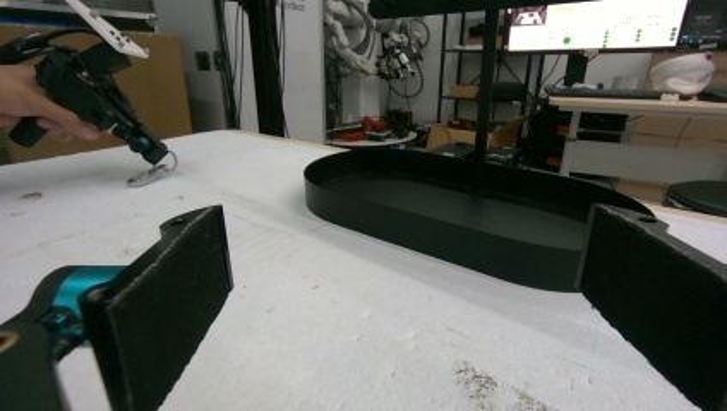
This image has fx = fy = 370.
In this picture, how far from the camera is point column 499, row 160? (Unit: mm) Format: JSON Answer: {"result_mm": 1771}
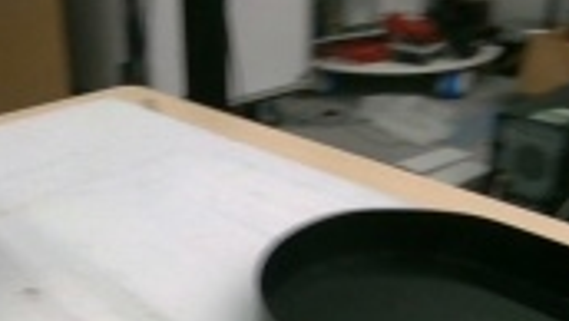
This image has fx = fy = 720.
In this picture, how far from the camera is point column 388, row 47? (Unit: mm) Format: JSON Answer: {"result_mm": 3255}
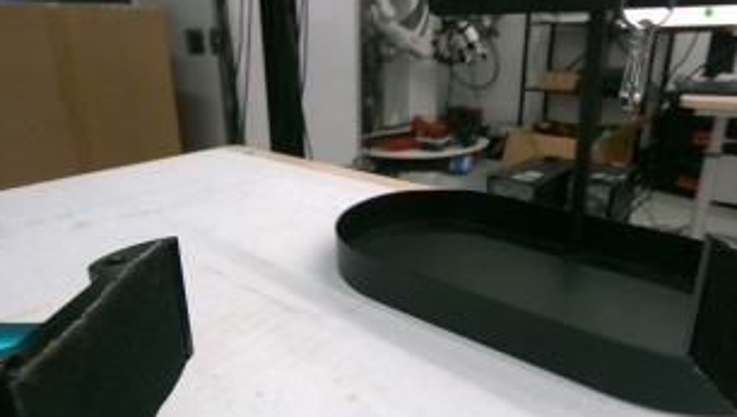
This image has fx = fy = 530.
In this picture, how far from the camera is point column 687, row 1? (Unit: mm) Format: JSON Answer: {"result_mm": 280}
